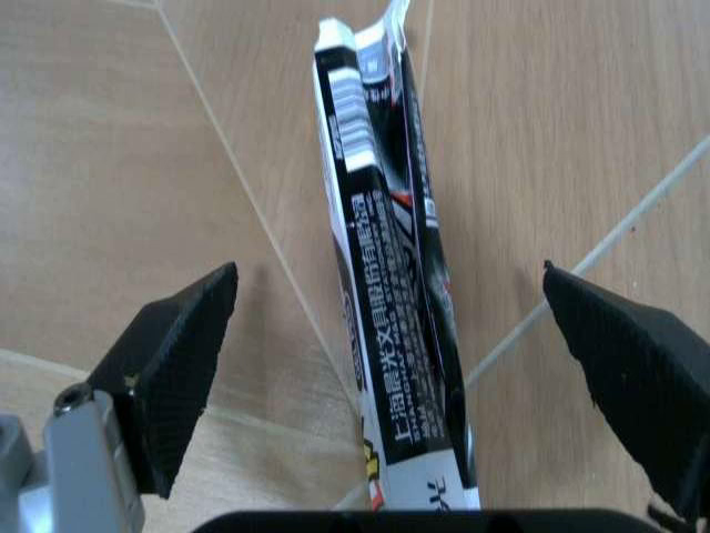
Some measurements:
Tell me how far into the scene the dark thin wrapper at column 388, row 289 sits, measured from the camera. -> The dark thin wrapper at column 388, row 289 sits about 11.7 centimeters away.
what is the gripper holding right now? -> nothing, its jaws are open
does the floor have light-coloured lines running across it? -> yes, it does
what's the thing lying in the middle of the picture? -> it's a long, thin, crumpled black and white package with chinese writing on it.
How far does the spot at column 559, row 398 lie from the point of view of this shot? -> The camera is 13.5 centimeters from the spot at column 559, row 398.
